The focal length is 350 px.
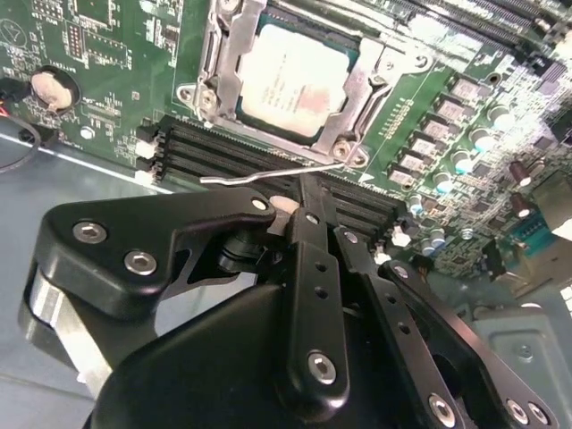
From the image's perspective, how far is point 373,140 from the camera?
0.181 m

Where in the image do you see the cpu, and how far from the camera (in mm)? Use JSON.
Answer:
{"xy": [291, 84], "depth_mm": 158}

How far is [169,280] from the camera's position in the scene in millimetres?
71

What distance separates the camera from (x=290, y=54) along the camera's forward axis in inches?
5.85

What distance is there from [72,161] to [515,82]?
0.236 metres

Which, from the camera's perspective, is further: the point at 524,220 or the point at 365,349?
the point at 524,220

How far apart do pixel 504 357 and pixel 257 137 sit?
16.9 cm

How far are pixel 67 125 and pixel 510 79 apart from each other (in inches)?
9.02

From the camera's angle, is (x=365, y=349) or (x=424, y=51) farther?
(x=424, y=51)

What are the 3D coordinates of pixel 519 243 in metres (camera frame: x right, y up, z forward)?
(0.140, -0.018, 0.209)

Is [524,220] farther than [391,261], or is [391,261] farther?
[524,220]

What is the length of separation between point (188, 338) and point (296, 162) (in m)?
0.145

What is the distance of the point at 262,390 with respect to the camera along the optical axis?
0.201ft

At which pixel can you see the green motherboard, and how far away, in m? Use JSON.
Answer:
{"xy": [116, 54], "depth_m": 0.169}

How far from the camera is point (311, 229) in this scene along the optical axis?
115 mm

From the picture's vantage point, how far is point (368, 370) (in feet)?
0.251

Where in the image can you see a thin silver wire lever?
(250, 177)

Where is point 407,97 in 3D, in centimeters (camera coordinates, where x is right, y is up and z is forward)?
(5.7, 5.3, 16.2)

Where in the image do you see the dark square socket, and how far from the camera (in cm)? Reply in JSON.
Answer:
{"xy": [221, 54], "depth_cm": 15.5}

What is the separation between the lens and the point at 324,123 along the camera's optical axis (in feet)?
0.559

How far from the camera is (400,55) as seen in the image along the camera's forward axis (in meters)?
0.147
